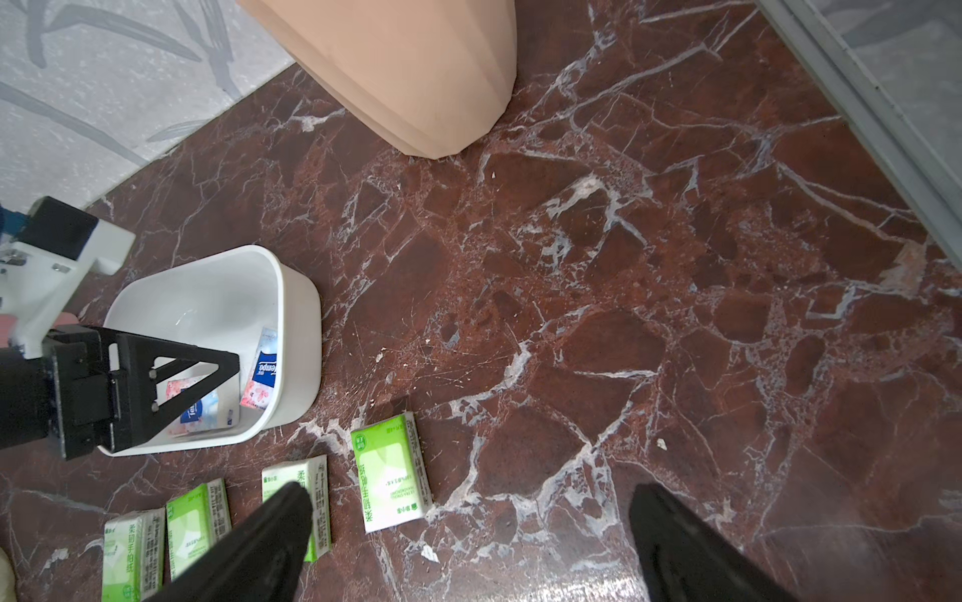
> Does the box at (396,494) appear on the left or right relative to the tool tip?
left
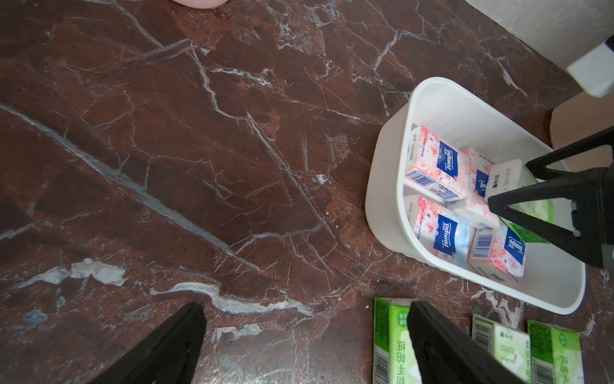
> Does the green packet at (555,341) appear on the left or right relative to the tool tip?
right
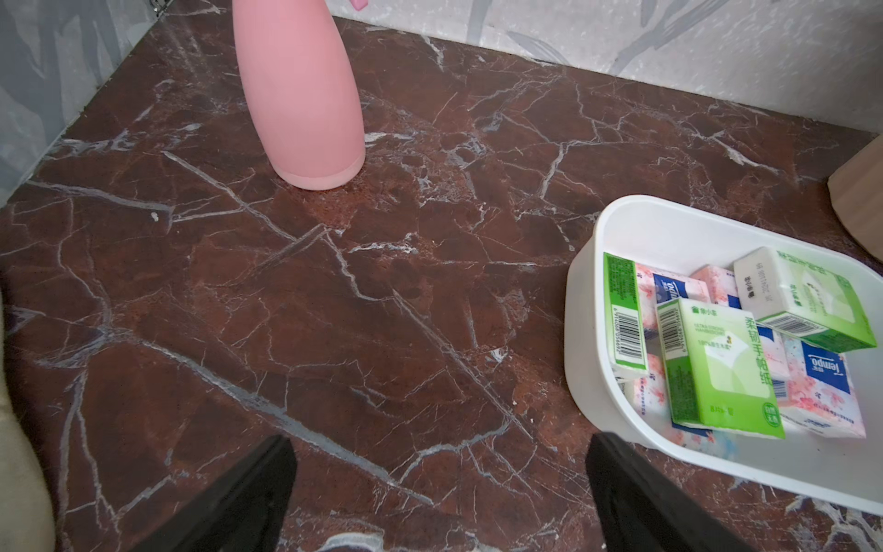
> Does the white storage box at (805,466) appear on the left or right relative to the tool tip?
right
